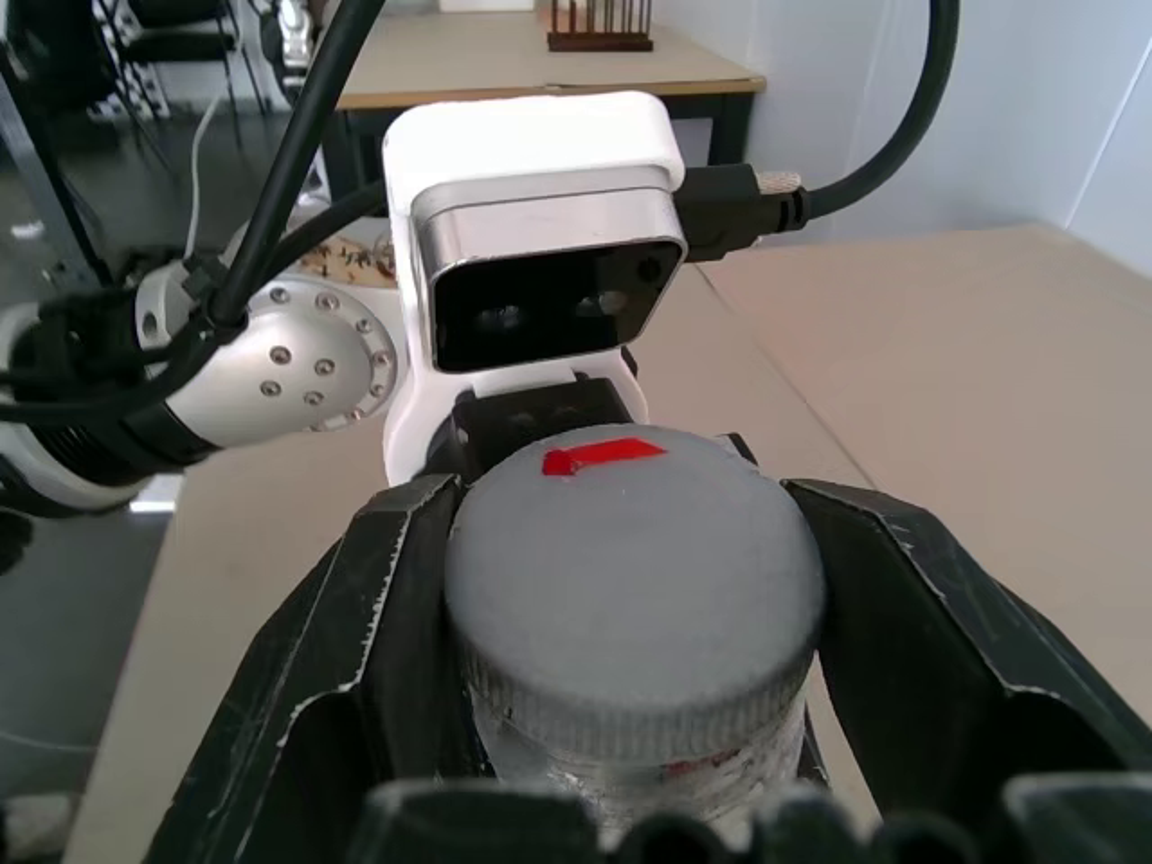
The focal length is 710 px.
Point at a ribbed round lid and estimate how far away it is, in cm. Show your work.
Pixel: (630, 576)
Edge pixels: (447, 594), (823, 594)
Span in the image = 823 - 447 = 376 px
True span: about 4.4 cm
Depth = focal length * true span / span in the image = 710 * 4.4 / 376 = 8.3 cm
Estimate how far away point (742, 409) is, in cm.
48.2
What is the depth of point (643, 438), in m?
0.106
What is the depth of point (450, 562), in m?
0.089
